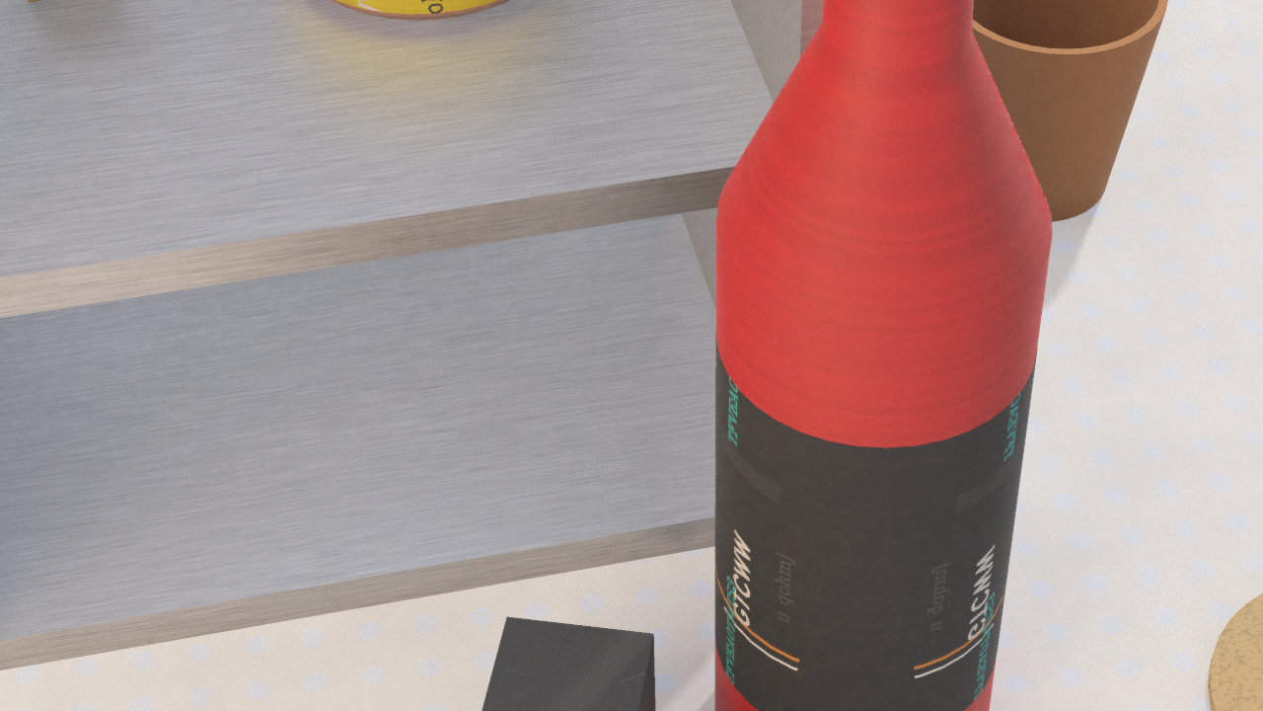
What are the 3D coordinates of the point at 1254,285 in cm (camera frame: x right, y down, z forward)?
(21.0, -2.3, 79.3)

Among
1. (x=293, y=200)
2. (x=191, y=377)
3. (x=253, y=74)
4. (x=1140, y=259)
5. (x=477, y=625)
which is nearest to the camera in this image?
(x=293, y=200)

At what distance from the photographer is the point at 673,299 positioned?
2.542ft

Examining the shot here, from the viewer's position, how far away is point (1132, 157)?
0.844 metres

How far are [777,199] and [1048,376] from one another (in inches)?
10.82

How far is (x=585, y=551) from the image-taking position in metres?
0.703

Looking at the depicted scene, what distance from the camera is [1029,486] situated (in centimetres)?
72.8

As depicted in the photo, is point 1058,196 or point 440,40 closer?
point 440,40

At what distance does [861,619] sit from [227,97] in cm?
22.3

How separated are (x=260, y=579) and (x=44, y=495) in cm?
7.8

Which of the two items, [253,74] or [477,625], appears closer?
[253,74]

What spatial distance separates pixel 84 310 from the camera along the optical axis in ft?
2.550

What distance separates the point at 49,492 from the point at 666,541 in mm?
189

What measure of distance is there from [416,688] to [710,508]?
4.08 inches

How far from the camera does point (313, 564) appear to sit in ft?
2.277

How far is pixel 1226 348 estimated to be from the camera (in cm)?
77.1

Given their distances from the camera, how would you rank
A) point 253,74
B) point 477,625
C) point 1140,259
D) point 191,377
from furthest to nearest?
point 1140,259, point 191,377, point 477,625, point 253,74

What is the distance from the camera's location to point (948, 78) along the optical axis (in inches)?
19.38

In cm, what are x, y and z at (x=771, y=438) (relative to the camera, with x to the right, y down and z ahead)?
(3.2, 1.9, 54.6)

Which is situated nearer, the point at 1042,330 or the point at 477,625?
the point at 477,625

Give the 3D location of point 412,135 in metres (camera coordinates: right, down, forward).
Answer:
(-0.058, -0.058, 0.625)

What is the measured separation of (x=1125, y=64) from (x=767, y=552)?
0.273m

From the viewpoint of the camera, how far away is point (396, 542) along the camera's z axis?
700 millimetres
